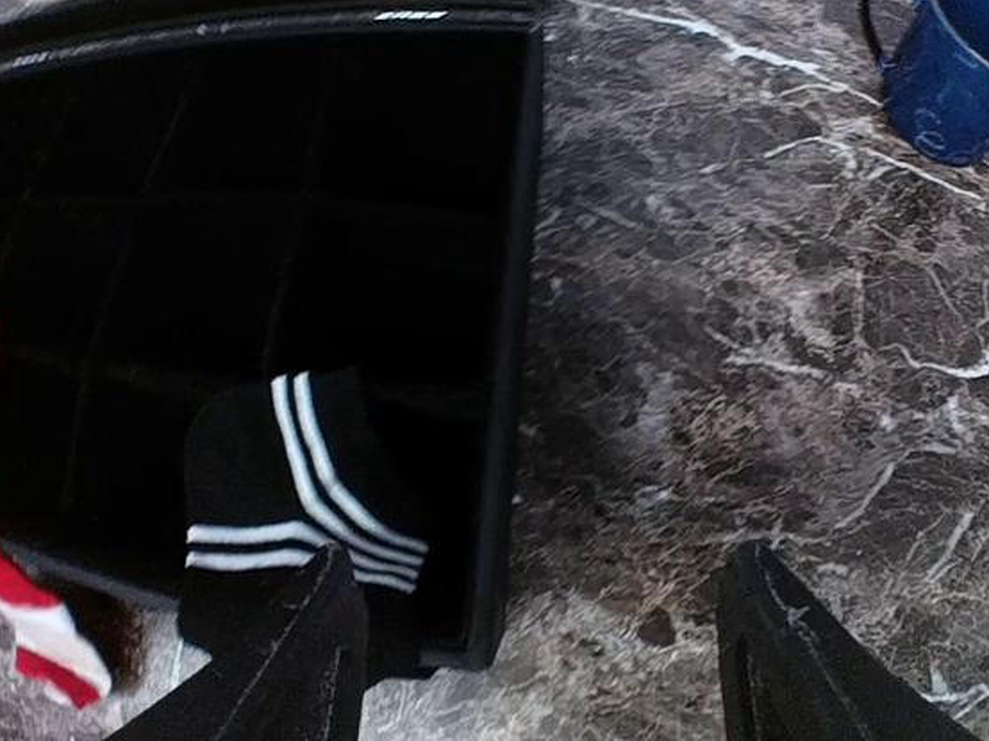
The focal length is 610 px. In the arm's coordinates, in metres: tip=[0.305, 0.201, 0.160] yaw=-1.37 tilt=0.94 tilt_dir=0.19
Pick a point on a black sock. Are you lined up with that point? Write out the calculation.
Black sock: pixel (291, 474)
Spot straight below the gripper: (536, 619)
Gap right in the image ~ -0.082 m
Gap up in the image ~ 0.043 m
Image right, in the arm's axes = (cos(yaw), sin(yaw)) = (cos(-1.37), sin(-1.37)) = (0.199, -0.980)
Image up, in the arm's axes = (-sin(yaw), cos(yaw)) = (0.980, 0.199)
Move = gap right * image right + gap up * image up = -0.082 * (0.199, -0.980) + 0.043 * (0.980, 0.199) = (0.026, 0.089) m
New position = tip + move = (0.305, 0.201) + (0.026, 0.089) = (0.331, 0.290) m
Distance to move = sqrt(0.026**2 + 0.089**2) = 0.093 m
Lined up (within 0.02 m)? 0.093 >= 0.02, so no
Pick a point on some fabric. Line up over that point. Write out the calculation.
Fabric: pixel (74, 656)
Spot straight below the gripper: (536, 619)
Gap right in the image ~ -0.205 m
Gap up in the image ~ -0.044 m
Image right, in the arm's axes = (cos(yaw), sin(yaw)) = (cos(-1.37), sin(-1.37)) = (0.199, -0.980)
Image up, in the arm's axes = (-sin(yaw), cos(yaw)) = (0.980, 0.199)
Move = gap right * image right + gap up * image up = -0.205 * (0.199, -0.980) + (-0.044) * (0.980, 0.199) = (-0.084, 0.192) m
New position = tip + move = (0.305, 0.201) + (-0.084, 0.192) = (0.221, 0.393) m
Distance to move = sqrt((-0.084)**2 + 0.192**2) = 0.210 m
Lined up already (within 0.02 m)? 0.210 >= 0.02, so no
